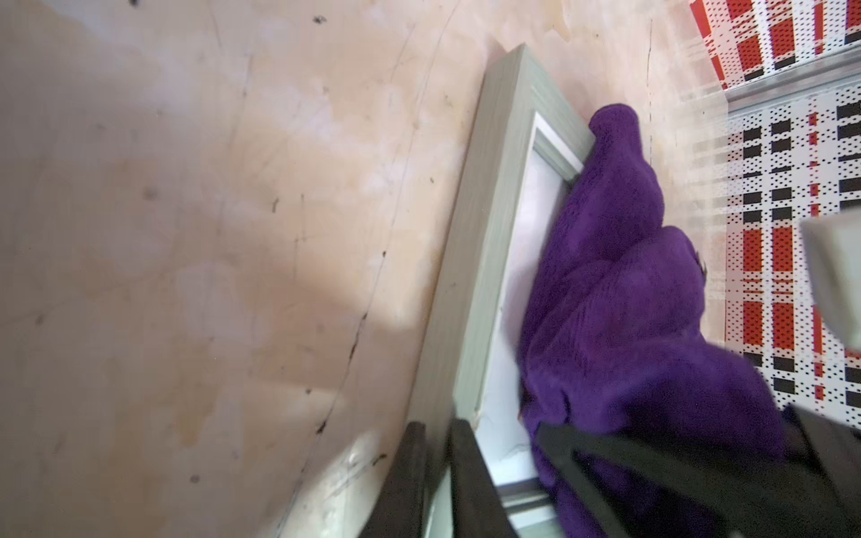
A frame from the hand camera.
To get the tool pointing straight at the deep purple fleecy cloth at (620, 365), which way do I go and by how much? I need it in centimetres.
right: 6.8 and up: 0.9
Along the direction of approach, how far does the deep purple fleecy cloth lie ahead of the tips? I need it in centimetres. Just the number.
2.0
